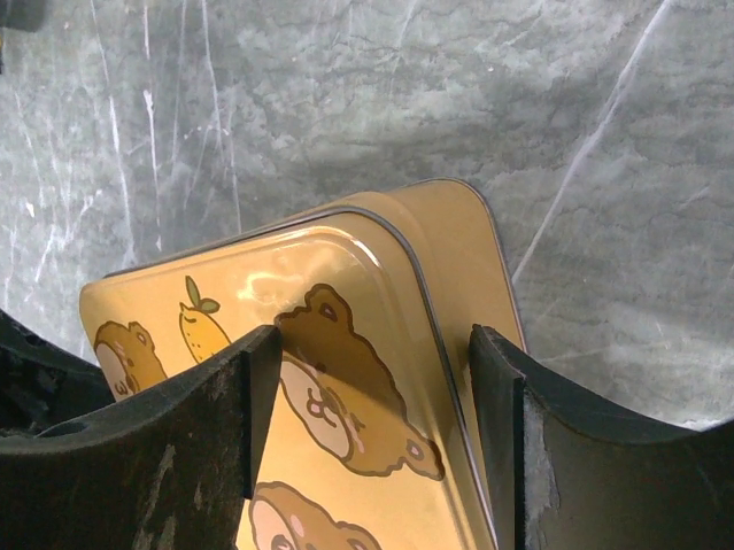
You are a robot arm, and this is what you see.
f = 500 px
Q: need distance point (x=613, y=261) to point (x=162, y=248)
Answer in cm.
A: 25.7cm
Q: need distance point (x=710, y=269) to point (x=344, y=353)
Answer in cm.
A: 10.8cm
Q: need distance point (x=230, y=111) to point (x=28, y=168)
Answer in cm.
A: 25.1cm
Q: For point (x=710, y=269) and point (x=28, y=168), which is farther from the camera?
A: Point (x=28, y=168)
Q: How far off is point (x=441, y=385) from whoever took this picture in cm?
A: 13.2cm
